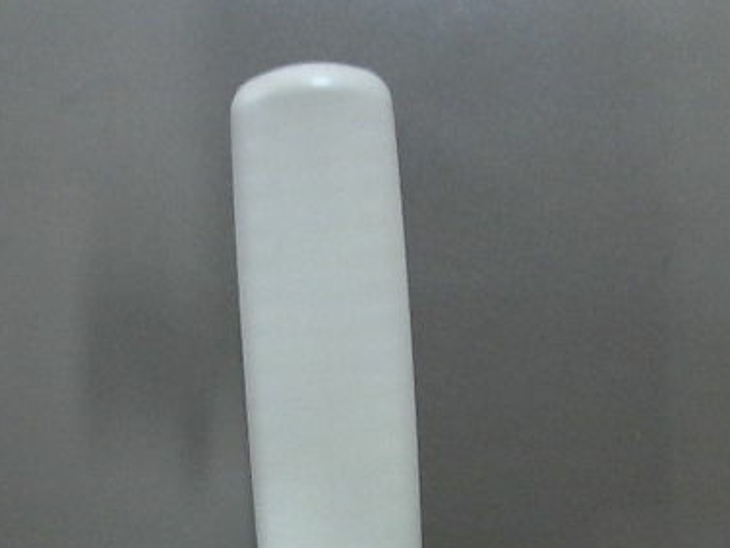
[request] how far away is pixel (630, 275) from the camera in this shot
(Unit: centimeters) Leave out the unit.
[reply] 26.6
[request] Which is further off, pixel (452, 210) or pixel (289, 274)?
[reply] pixel (452, 210)
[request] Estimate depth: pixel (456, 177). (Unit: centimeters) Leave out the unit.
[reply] 26.8
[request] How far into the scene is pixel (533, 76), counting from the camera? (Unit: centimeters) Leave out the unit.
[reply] 27.0
